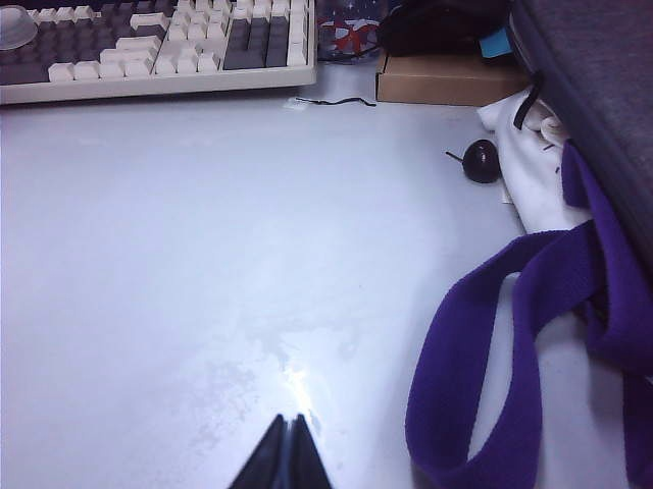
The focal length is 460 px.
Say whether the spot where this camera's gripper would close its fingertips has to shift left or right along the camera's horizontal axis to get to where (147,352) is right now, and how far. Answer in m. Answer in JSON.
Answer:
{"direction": "left", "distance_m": 0.091}

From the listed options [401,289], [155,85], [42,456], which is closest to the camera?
[42,456]

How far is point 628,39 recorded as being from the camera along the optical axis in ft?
0.89

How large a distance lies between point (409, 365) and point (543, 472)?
74mm

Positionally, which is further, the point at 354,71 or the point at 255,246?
the point at 354,71

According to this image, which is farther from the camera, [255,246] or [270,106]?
[270,106]

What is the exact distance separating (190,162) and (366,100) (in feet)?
0.58

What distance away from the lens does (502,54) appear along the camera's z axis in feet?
1.39

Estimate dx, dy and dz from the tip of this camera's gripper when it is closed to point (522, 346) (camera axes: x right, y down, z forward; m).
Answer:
(0.092, 0.008, 0.106)

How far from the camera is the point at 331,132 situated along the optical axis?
40.5 cm

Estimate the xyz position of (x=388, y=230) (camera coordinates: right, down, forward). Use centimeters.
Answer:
(3.8, -0.8, 31.4)

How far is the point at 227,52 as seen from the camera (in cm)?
43.0

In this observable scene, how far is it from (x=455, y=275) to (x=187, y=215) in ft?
0.62

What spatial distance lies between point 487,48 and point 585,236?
24.7 centimetres

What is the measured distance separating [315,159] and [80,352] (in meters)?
0.22

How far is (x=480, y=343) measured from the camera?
0.805 feet

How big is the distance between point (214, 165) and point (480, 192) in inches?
8.16

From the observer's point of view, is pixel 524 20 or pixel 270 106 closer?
pixel 524 20

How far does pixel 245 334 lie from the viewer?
0.26 meters

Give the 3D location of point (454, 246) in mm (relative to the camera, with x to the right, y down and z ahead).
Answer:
(79, 2, 301)

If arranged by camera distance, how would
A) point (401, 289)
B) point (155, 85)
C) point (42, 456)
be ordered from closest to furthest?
point (42, 456), point (401, 289), point (155, 85)

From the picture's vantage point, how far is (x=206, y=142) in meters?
0.40

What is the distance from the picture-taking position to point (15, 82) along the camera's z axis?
42.6cm

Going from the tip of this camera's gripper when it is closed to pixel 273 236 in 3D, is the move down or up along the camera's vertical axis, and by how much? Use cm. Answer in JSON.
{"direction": "up", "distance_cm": 4.1}

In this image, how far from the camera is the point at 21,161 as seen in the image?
1.266ft

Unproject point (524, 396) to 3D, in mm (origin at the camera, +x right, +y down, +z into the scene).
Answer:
(78, 62, 188)

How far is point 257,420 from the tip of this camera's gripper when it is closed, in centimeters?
14.0
